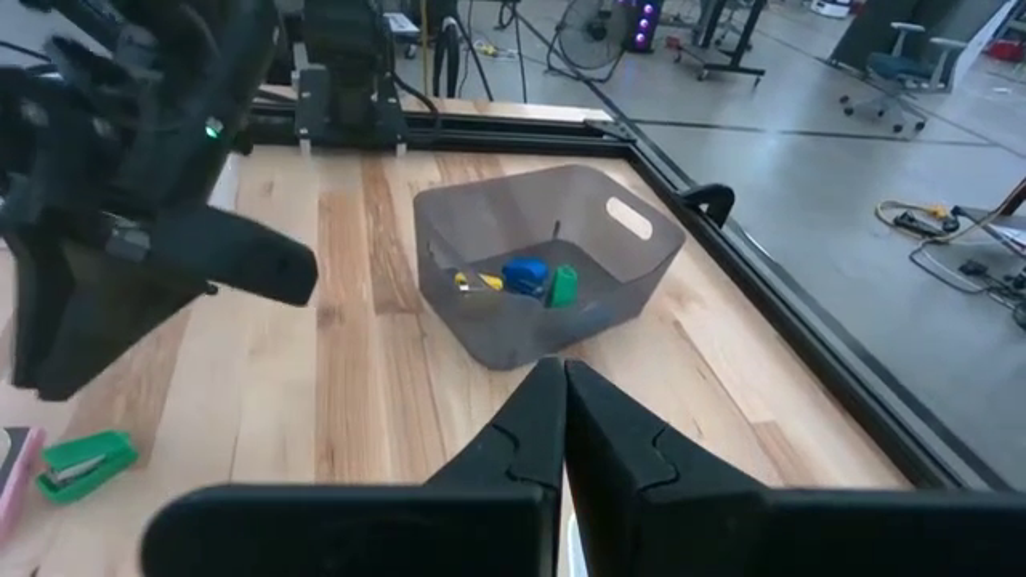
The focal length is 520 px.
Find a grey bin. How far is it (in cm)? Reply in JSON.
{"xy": [553, 215], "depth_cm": 51.8}
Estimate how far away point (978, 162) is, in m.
3.810
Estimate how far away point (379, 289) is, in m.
0.434
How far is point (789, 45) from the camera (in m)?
5.364
